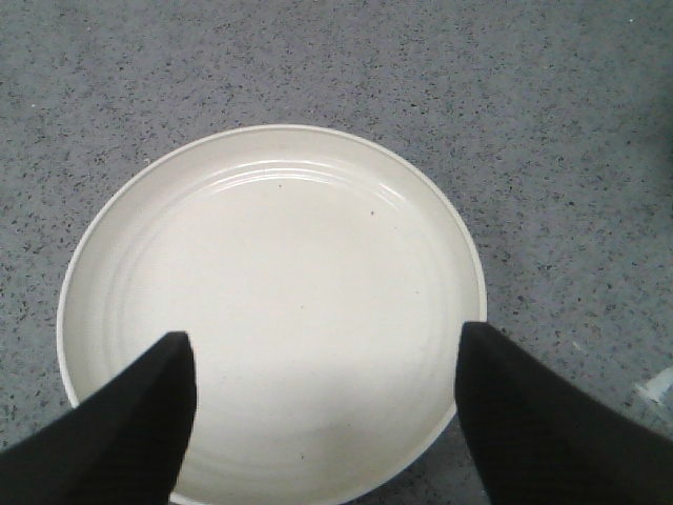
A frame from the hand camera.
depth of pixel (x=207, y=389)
9.6 inches

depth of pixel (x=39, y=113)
13.9 inches

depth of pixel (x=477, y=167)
12.6 inches

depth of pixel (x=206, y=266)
11.0 inches

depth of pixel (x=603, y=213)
11.8 inches

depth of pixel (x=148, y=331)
10.2 inches

